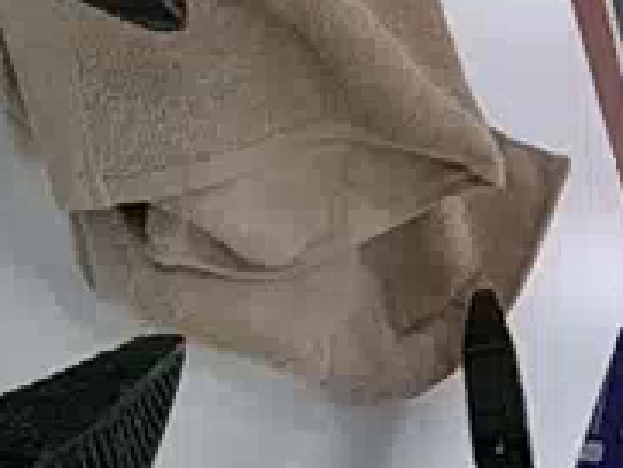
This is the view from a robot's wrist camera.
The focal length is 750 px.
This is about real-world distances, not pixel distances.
- distance from pixel column 215, row 122 to pixel column 435, row 373: 0.213 meters
- larger camera distance pixel column 590, row 87 or pixel column 414, row 239: pixel column 590, row 87
- pixel column 435, row 373 depth value: 0.414 meters
- pixel column 466, row 287 depth (from camera): 0.419 meters
- distance camera to pixel column 215, row 122: 0.266 meters
- camera-to-pixel column 407, row 225 distance: 0.394 meters
- pixel column 363, row 459 depth estimate: 0.417 meters
